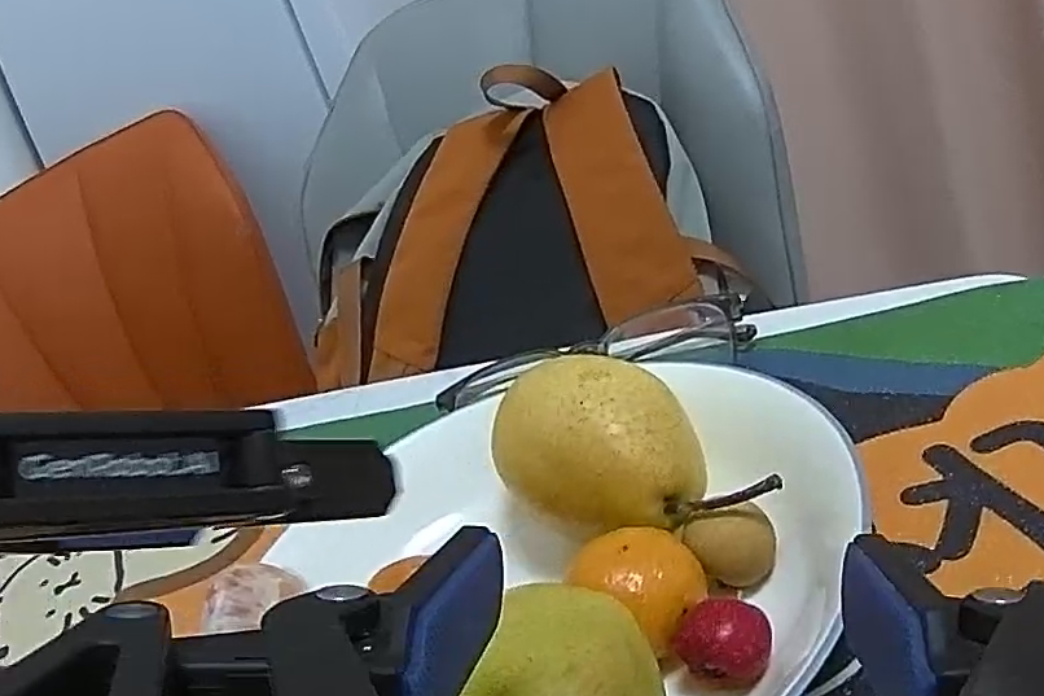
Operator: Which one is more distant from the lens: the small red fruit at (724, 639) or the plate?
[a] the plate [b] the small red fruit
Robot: [a] the plate
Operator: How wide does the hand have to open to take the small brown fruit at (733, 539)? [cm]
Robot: 2 cm
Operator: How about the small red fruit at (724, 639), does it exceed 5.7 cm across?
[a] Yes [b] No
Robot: [b] No
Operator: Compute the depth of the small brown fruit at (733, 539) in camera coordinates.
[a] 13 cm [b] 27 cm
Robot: [b] 27 cm
